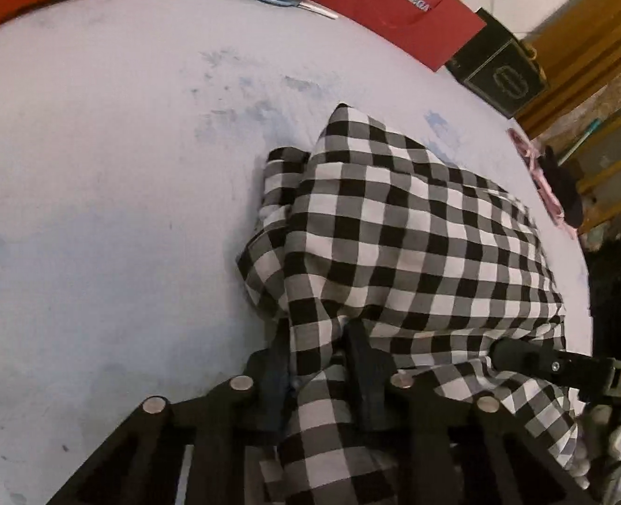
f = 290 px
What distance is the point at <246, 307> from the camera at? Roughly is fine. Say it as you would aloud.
fourteen centimetres

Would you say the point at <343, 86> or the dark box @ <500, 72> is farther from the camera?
the dark box @ <500, 72>

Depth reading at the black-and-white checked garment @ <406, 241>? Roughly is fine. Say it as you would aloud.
thirteen centimetres

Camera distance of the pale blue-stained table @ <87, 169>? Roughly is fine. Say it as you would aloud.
twelve centimetres

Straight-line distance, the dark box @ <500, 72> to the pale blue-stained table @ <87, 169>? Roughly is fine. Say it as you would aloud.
seventy-four centimetres

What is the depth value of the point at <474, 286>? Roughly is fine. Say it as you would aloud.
thirteen centimetres

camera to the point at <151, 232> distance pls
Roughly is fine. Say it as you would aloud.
thirteen centimetres

